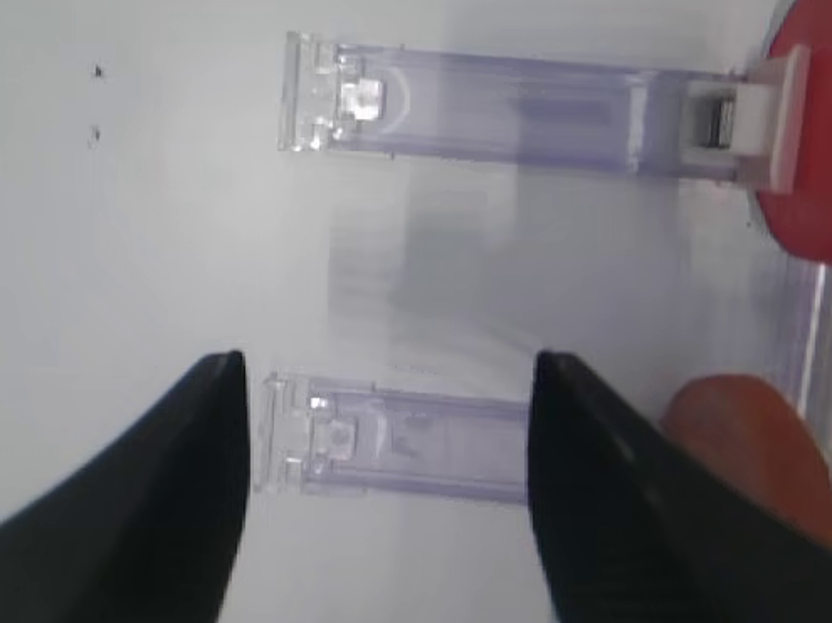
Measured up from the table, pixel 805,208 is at 5cm.
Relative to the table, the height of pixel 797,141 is 5cm.
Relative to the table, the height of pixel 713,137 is 3cm.
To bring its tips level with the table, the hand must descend 15cm.
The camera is 27cm above the table.
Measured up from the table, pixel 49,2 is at 0cm.
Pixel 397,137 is 0cm above the table.
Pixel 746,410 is 6cm above the table.
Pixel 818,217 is 6cm above the table.
